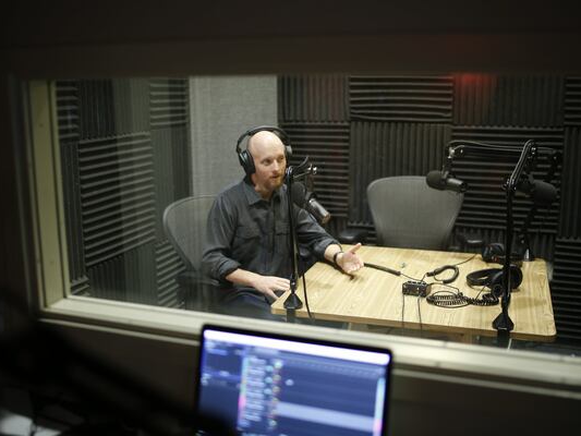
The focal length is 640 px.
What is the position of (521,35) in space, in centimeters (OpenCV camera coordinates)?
(38, -30, 106)

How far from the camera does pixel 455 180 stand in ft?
9.82

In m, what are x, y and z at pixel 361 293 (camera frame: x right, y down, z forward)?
(0.30, 0.33, 2.73)

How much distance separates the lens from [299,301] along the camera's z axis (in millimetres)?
2575

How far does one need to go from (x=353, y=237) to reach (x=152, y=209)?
3.75ft

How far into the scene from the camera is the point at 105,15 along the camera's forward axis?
4.29 ft

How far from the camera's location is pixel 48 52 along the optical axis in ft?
4.49

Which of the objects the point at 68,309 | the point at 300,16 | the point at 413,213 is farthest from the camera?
the point at 413,213

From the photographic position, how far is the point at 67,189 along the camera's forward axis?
8.79ft

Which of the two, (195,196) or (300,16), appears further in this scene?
(195,196)

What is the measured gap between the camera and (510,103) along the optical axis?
169 inches

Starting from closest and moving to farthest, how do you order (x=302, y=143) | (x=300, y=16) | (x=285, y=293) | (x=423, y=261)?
(x=300, y=16), (x=285, y=293), (x=423, y=261), (x=302, y=143)

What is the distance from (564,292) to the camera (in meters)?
4.34

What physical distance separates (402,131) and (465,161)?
19.3 inches

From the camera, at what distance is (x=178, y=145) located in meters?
3.98

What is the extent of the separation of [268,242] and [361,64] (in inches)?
83.6

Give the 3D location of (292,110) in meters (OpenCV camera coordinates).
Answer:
(0.02, -0.81, 4.77)

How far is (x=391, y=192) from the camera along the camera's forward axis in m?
3.93

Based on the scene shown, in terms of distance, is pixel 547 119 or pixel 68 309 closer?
pixel 68 309

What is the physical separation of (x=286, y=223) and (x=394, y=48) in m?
2.16

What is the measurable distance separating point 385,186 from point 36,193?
2.72 meters

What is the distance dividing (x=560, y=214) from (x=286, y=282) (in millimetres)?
2349

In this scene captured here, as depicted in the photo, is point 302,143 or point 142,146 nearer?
point 142,146
